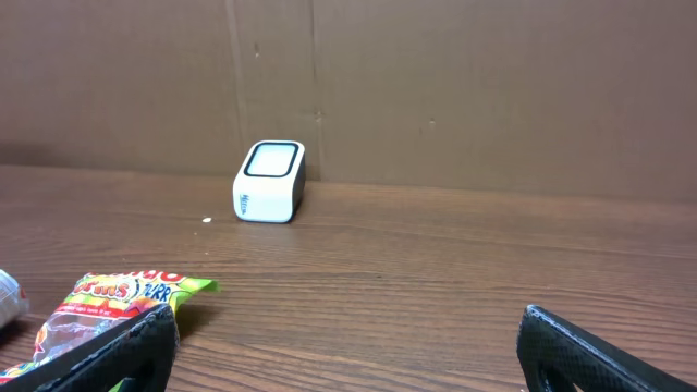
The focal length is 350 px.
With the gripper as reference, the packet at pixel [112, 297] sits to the left.
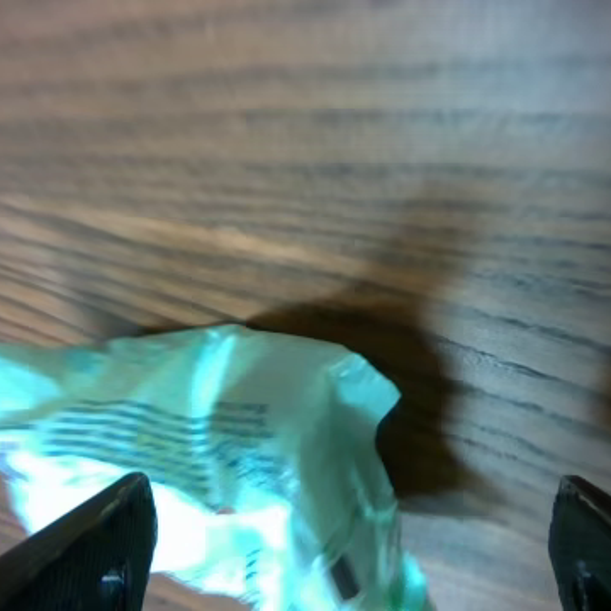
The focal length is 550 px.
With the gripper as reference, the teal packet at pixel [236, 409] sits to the left.
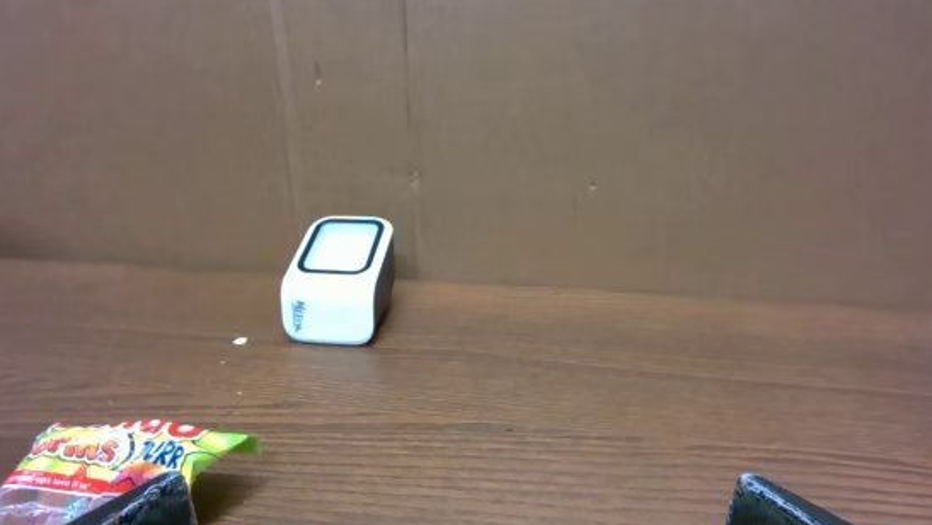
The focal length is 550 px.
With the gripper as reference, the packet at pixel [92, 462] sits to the left.
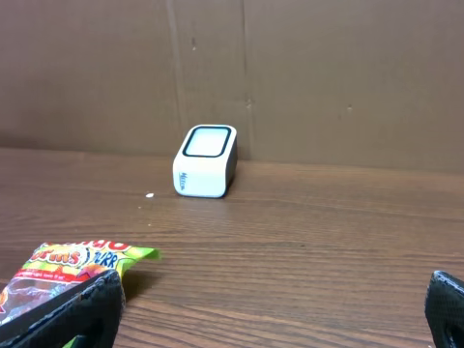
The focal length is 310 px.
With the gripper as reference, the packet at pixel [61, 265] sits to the left.
